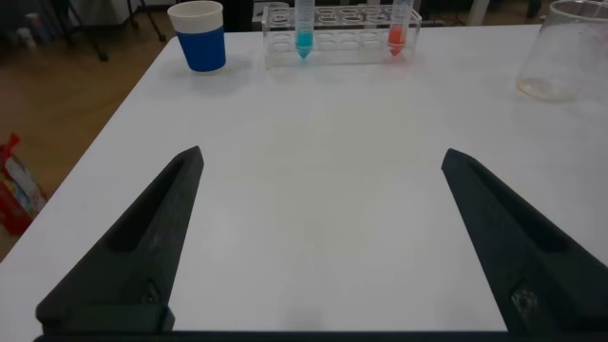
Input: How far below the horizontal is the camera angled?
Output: 44°
